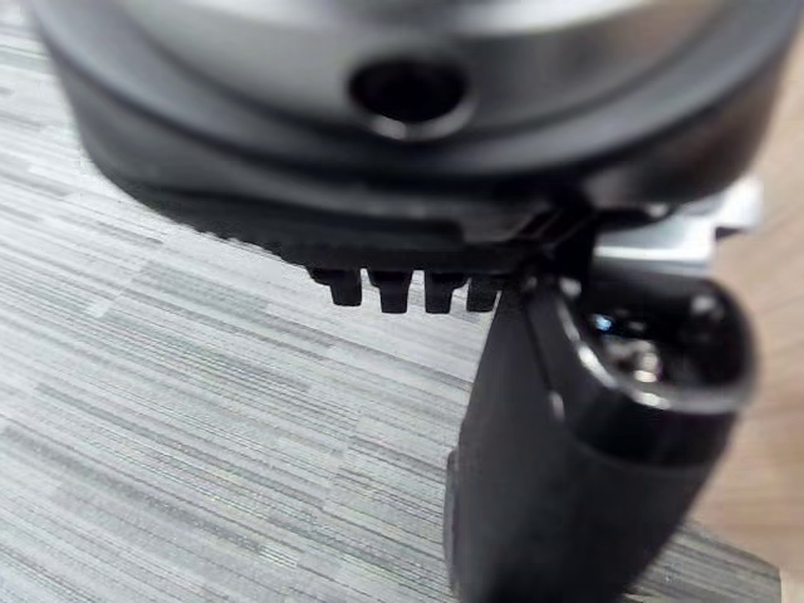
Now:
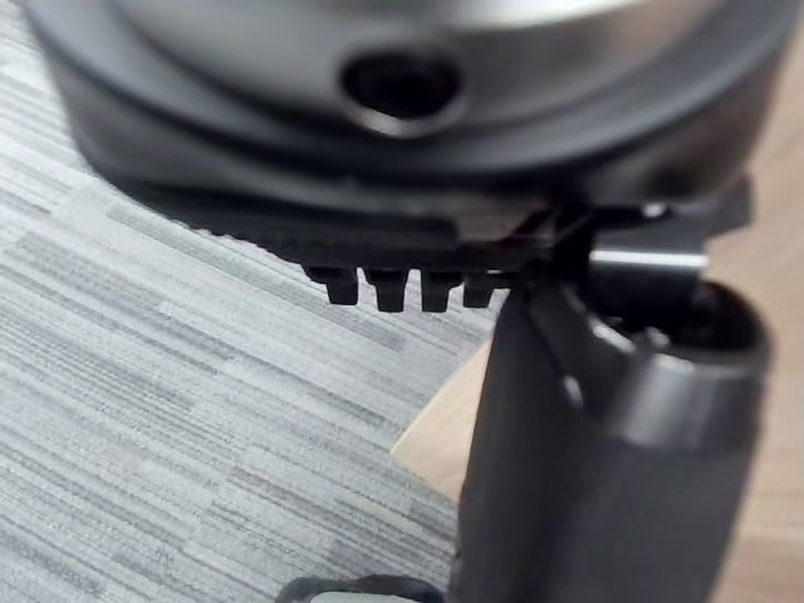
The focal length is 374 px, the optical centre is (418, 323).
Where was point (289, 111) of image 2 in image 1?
on the gripper
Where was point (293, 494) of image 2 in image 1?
[406, 455]
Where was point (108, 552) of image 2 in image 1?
[263, 515]
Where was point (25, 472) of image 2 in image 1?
[186, 458]
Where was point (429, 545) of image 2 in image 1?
hidden
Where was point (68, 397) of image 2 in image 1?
[209, 392]
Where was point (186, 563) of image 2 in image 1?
[327, 519]
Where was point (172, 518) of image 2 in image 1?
[310, 482]
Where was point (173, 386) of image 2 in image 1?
[290, 374]
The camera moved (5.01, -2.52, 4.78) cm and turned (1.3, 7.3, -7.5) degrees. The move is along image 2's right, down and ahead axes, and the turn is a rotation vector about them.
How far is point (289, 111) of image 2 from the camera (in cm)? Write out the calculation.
Same point in image 1: it moves with the camera, so can't triangulate
Estimated depth ≈ 4.4 cm
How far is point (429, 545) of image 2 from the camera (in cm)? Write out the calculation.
Same point in image 1: hidden, so can't triangulate
Estimated depth ≈ 50.5 cm
